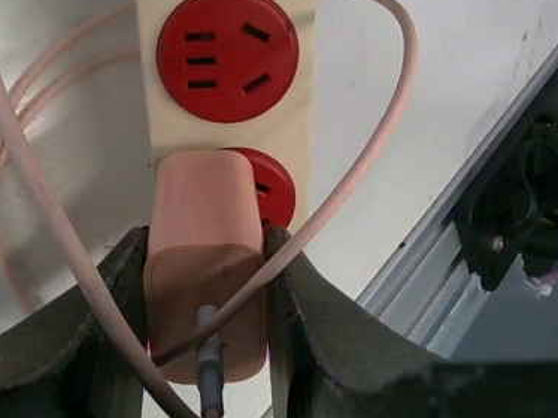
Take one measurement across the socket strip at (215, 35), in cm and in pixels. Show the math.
Actual size ≈ 4.4 cm
Edges: (139, 34), (312, 38)
Size in the image = √((312 - 139)² + (38 - 34)²) = 173 px
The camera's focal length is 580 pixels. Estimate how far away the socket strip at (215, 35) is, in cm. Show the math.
Distance = focal length × actual size / size in the image = 580 × 4.4 / 173 = 14.8 cm
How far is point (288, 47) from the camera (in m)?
0.15
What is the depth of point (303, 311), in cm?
9.2
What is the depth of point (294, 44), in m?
0.15
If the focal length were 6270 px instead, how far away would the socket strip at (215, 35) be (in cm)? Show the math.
Distance = focal length × actual size / size in the image = 6270 × 4.4 / 173 = 159.5 cm
